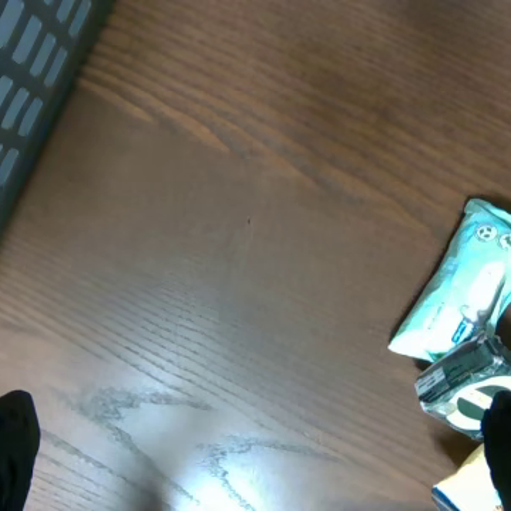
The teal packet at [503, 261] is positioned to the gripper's right.
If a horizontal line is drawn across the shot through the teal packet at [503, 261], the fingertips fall below it.
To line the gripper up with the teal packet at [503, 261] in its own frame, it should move 168mm right and 67mm down.
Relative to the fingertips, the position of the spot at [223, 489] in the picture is lower.
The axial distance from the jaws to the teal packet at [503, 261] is 207mm.
